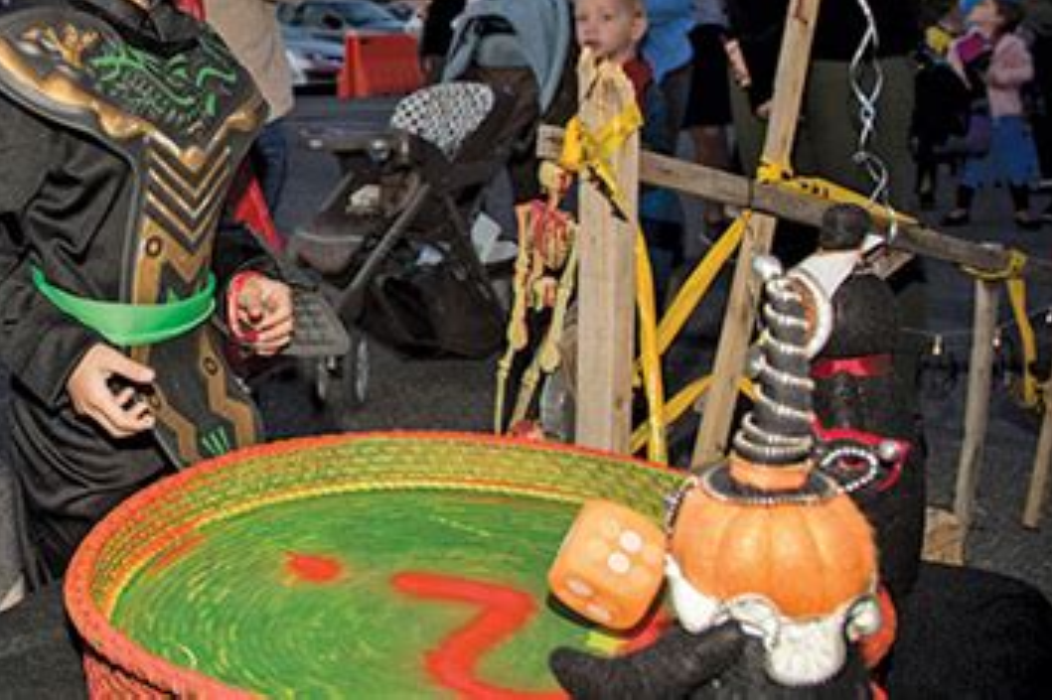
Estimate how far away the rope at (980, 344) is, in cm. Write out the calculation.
Edges: (1012, 249), (1025, 406)
Actual span ≈ 32.6 cm
Apparent span = √((1025 - 1012)² + (406 - 249)²) = 158 px
Focal length ≈ 1700 px
Depth = focal length · actual span / apparent span = 1700 · 32.6 / 158 = 350.8 cm
